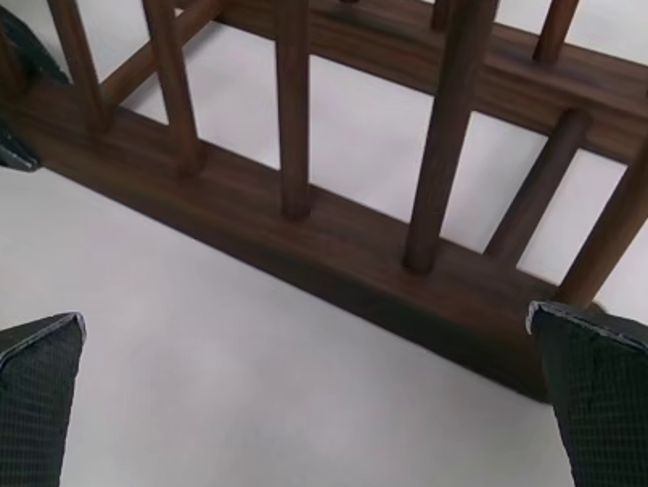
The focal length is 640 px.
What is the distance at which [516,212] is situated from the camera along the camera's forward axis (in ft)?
0.645

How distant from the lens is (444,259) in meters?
0.179

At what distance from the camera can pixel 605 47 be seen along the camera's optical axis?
26.2 cm

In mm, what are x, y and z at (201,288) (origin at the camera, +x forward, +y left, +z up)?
(192, 38, -14)

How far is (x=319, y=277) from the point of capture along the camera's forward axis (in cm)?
18.3

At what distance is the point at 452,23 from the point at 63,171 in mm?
149

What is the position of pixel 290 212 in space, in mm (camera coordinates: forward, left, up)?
(186, 10, 9)

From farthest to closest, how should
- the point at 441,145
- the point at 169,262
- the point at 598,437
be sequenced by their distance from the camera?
the point at 169,262, the point at 441,145, the point at 598,437

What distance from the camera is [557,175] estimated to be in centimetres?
20.8

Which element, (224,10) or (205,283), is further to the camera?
(224,10)

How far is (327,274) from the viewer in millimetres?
180

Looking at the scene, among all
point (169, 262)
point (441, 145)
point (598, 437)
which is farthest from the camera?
point (169, 262)

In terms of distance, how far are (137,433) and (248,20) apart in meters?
0.178

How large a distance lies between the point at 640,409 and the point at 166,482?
0.117m

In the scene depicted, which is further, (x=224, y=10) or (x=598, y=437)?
(x=224, y=10)

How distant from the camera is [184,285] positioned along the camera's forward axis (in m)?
0.193

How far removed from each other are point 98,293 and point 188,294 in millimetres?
29

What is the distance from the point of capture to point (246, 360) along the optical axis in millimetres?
177

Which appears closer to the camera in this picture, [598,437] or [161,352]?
[598,437]

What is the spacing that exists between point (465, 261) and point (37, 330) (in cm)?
12.4

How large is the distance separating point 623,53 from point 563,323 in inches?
7.86

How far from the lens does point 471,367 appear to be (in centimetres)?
17.5

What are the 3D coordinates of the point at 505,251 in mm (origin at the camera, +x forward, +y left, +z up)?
(186, -51, -3)
